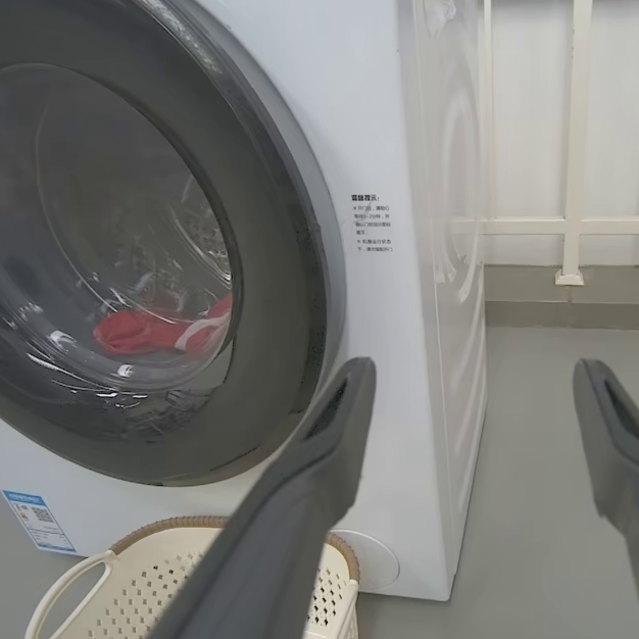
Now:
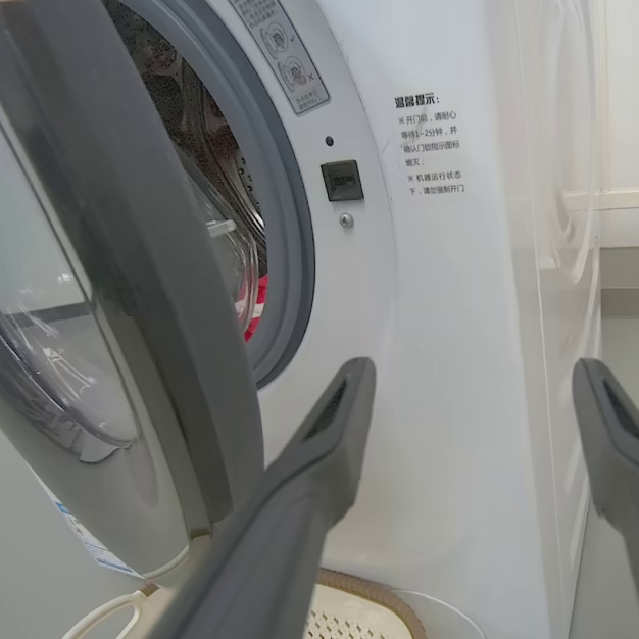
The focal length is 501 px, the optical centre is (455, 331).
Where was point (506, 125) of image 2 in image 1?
[418, 214]
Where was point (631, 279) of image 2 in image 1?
[510, 293]
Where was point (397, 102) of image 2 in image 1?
[353, 197]
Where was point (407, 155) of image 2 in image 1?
[357, 228]
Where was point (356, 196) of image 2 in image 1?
[321, 250]
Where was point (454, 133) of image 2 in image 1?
[387, 218]
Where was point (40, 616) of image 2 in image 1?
out of view
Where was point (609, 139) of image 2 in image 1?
[497, 174]
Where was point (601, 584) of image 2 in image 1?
[484, 528]
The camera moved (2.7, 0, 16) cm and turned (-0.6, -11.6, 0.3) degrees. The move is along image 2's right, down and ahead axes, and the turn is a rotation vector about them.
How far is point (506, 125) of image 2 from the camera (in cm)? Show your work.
Same point in image 1: (418, 214)
Lens distortion: small
Corrected for the turn = (418, 214) rotated by (0.6, 11.6, -0.3) degrees = (519, 208)
Disparity in y = 208 - 125 = 83 px
Pixels from centre = 208 - 331 = -123 px
Depth = (focal length × move down - pixels from centre × move ahead) / disparity = (501 × 0 - (-123) × 16) / 83 = (0 - (-1968)) / 83 = 1968 / 83 = 23.7 cm
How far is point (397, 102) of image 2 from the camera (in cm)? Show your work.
Same point in image 1: (353, 197)
Lens distortion: small
Corrected for the turn = (353, 197) rotated by (0.6, 11.6, -0.3) degrees = (455, 194)
Disparity in y = 194 - 102 = 92 px
Pixels from centre = 194 - 331 = -137 px
Depth = (focal length × move down - pixels from centre × move ahead) / disparity = (501 × 0 - (-137) × 16) / 92 = (0 - (-2192)) / 92 = 2192 / 92 = 23.8 cm
